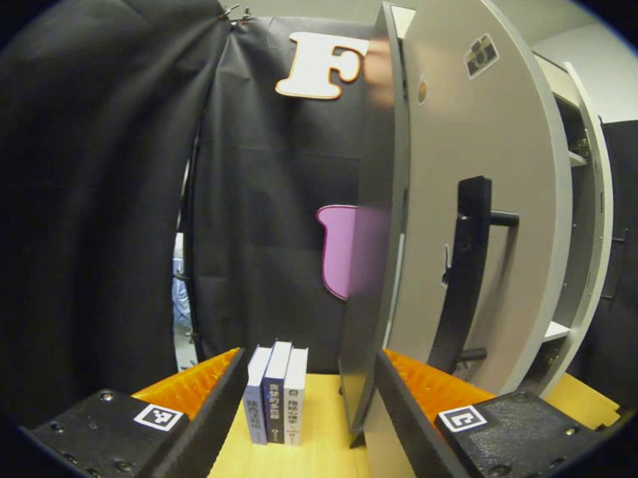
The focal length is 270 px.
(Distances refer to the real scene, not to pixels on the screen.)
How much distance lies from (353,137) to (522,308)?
61.0cm

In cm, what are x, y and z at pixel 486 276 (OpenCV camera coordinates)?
(10.9, 2.8, 14.6)

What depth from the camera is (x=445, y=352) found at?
0.130 meters

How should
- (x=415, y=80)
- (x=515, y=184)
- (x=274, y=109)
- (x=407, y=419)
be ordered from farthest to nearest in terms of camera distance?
(x=274, y=109), (x=415, y=80), (x=515, y=184), (x=407, y=419)

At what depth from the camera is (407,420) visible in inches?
3.10

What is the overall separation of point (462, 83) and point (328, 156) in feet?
1.562

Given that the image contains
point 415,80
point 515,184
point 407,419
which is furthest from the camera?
point 415,80

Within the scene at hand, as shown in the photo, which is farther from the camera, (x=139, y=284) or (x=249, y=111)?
(x=249, y=111)

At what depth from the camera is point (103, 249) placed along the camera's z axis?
0.380 meters

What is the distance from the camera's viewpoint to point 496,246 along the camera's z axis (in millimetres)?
139

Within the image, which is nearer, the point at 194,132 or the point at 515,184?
the point at 515,184

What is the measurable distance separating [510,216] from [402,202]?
8.01 inches

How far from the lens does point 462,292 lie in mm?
124

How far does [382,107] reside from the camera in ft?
1.241

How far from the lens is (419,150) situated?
28.1 centimetres

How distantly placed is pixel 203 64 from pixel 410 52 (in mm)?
527

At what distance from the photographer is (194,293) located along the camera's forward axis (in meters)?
0.604

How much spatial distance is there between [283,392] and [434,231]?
1.242 feet

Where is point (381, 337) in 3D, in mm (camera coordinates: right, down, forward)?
(86, 155, 335)

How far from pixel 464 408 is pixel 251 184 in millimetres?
640

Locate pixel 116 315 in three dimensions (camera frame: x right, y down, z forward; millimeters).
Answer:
(-421, 182, 410)

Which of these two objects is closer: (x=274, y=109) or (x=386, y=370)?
(x=386, y=370)

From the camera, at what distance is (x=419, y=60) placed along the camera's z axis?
9.81 inches
